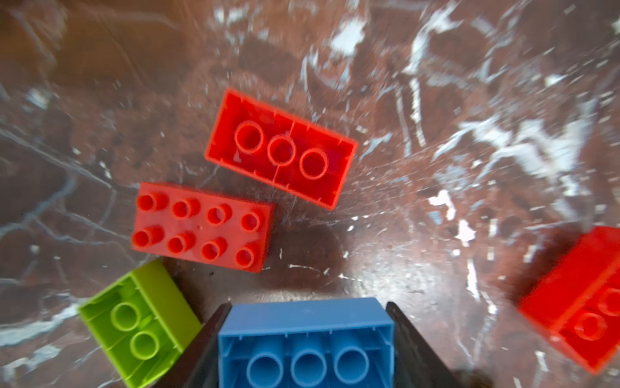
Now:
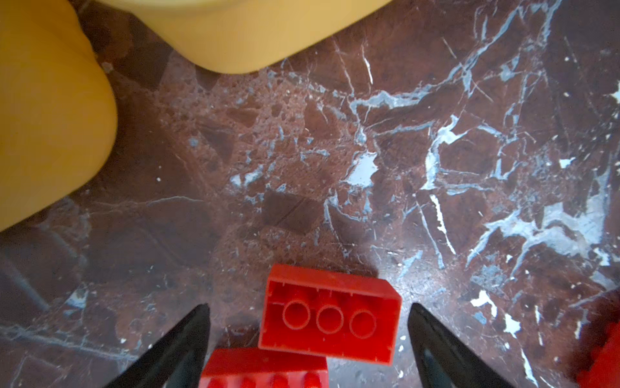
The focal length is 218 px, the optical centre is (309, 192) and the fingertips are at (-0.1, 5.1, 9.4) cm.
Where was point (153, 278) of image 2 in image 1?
[118, 94]
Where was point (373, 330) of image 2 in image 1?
[322, 173]
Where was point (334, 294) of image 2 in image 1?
[290, 125]
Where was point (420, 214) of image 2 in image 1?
[396, 96]
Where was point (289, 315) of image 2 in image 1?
[242, 135]
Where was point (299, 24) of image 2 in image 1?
out of view
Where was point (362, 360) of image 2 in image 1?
[306, 197]
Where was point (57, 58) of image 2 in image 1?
out of view
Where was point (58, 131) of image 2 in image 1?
out of view
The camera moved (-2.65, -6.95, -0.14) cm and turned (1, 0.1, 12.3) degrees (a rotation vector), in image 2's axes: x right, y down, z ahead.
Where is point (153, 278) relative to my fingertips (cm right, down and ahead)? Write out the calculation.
Same point in image 1: (118, 94)
Lens distortion: small, but non-square pixels can throw off triangulation
Estimated depth ~ 12.2 cm
Right of the camera ~ -8.7 cm
Down from the camera ~ 4.5 cm
From the fingertips = (right, down, depth) - fingertips = (-8.7, 4.5, 12.2) - (-0.1, 5.1, 9.4) = (-8.6, -0.6, 2.8) cm
Between the fingers? no
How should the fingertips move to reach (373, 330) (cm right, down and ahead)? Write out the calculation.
Same point in image 1: (322, 173)
Lens distortion: small
With the camera's turn undone = (322, 173) rotated by (-1, -0.1, -12.3) degrees = (318, 175)
Parallax in y = 175 - 330 = -155 px
Pixels from centre = 175 - 192 = -17 px
Depth = (focal length * move down - pixels from centre * move ahead) / parallax = (218 * (-6.95) - (-17) * (-0.14)) / (-155) = (-1515.1 - 2.38) / (-155) = -1517.48 / (-155) = 9.8 cm
Right of the camera ~ 2.9 cm
Down from the camera ~ 5.8 cm
From the fingertips = (right, down, depth) - fingertips = (2.9, 5.8, 9.8) - (-0.1, 5.1, 9.4) = (3.0, 0.7, 0.4) cm
Between the fingers? maybe
